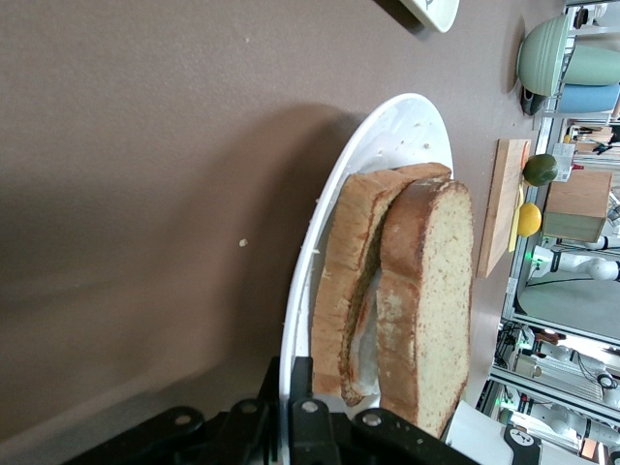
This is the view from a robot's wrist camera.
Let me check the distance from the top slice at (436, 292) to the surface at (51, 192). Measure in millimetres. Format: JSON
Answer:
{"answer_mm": 141}
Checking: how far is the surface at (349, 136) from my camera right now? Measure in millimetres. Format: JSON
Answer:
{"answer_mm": 205}
